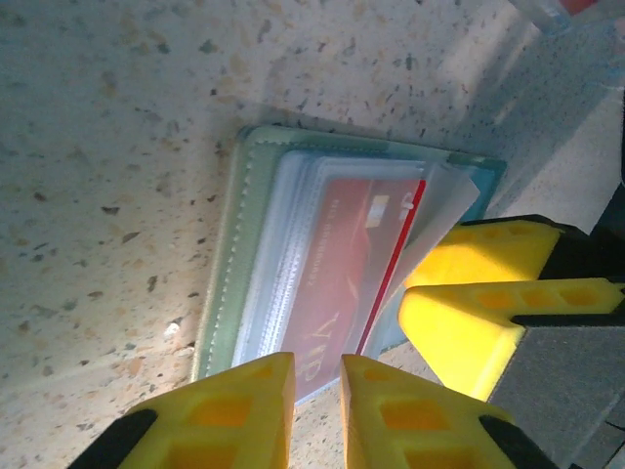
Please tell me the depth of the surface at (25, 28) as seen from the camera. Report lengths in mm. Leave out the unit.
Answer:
56
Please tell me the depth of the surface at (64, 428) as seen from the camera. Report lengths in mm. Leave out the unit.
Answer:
91
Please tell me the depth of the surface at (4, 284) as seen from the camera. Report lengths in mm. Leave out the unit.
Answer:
69
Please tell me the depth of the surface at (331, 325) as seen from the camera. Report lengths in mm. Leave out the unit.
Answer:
132
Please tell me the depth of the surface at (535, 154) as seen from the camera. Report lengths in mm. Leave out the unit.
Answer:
234
